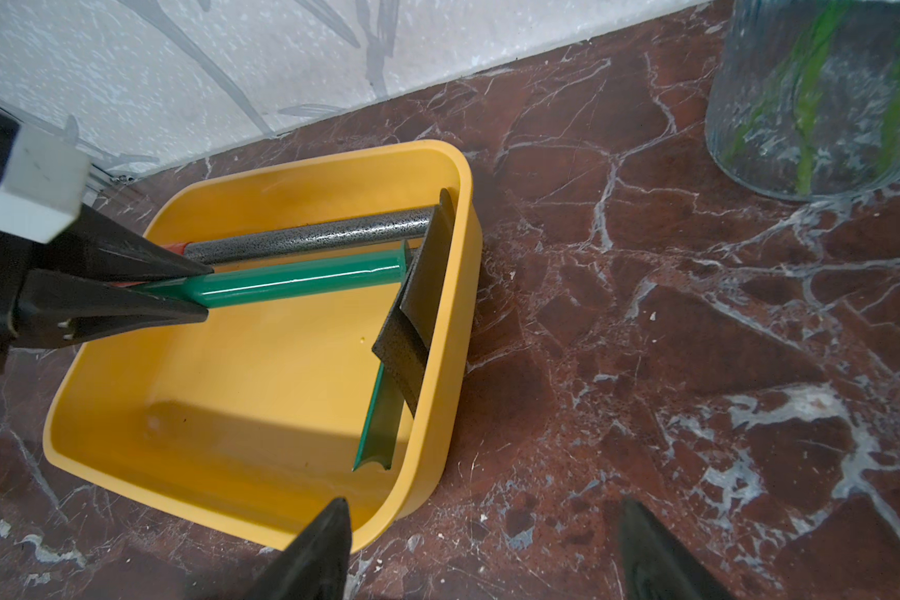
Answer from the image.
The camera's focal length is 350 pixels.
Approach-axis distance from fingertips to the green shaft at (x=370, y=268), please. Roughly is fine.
Something like 6 inches.

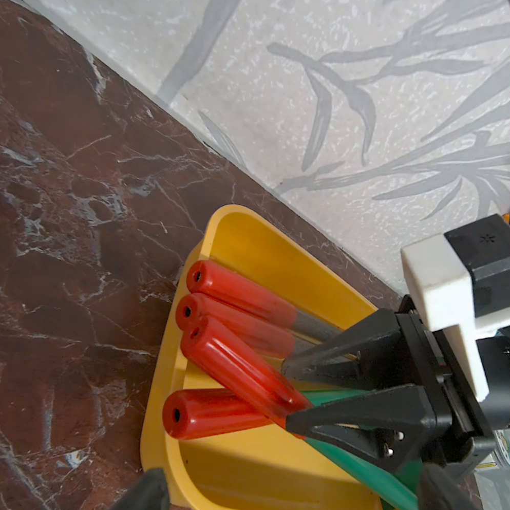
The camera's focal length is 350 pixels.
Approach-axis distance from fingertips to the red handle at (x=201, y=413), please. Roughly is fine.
Something like 3 inches.

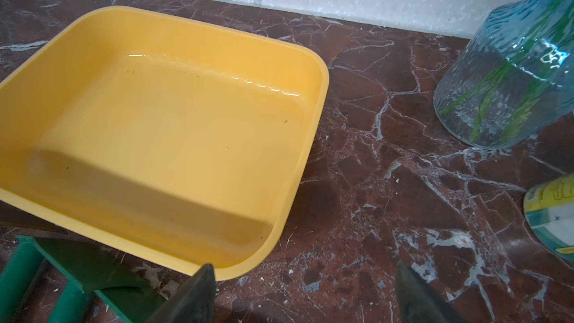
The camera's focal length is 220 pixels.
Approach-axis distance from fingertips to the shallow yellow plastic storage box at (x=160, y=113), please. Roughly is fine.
Something like 9 inches.

